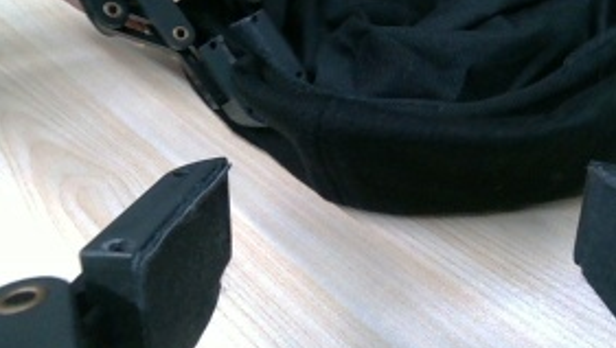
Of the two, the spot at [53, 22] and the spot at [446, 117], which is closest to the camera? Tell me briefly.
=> The spot at [446, 117], I think.
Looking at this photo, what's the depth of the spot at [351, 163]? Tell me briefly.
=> About 6.2 inches.
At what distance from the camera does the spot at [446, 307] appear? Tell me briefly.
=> About 5.8 inches.
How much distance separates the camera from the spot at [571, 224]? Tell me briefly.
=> Around 5.9 inches.
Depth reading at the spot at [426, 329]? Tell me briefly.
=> It's 5.7 inches away.
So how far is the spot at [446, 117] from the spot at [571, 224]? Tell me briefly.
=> I get 2.2 inches.
